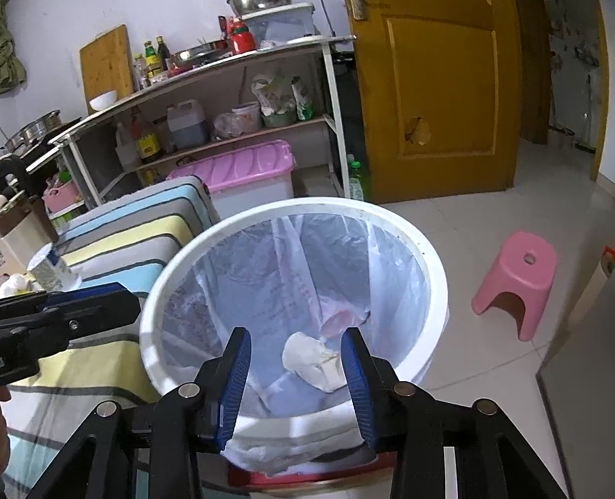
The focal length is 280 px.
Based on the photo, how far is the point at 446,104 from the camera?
0.969 meters

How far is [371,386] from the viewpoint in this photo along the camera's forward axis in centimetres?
8.0

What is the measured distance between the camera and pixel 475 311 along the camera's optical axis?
0.736 metres

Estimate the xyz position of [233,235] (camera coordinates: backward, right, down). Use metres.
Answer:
(-0.300, -0.080, -0.015)

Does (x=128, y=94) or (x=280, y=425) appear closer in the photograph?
(x=280, y=425)

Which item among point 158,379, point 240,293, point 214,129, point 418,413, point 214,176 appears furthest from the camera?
point 214,129

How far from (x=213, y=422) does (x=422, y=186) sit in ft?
4.270

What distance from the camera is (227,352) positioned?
97 mm

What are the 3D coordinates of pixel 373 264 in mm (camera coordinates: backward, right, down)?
(-279, 66, 14)

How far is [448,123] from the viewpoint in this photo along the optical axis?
1.020m

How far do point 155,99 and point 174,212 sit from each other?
1093 mm

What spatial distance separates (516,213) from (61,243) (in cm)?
164.3

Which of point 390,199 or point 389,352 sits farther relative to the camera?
point 390,199

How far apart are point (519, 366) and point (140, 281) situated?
0.857 meters

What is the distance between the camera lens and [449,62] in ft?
2.795

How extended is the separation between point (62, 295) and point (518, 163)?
2210 millimetres

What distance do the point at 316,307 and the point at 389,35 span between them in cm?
102.5

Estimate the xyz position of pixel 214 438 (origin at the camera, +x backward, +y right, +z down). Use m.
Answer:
(-0.059, -0.024, 0.049)

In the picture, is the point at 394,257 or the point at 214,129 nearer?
the point at 394,257

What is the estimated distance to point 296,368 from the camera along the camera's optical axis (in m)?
0.287

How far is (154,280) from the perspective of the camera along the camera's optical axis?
25.7 cm

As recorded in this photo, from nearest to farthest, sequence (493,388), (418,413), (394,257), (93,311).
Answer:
(418,413) → (93,311) → (394,257) → (493,388)

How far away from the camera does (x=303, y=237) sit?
0.320 m
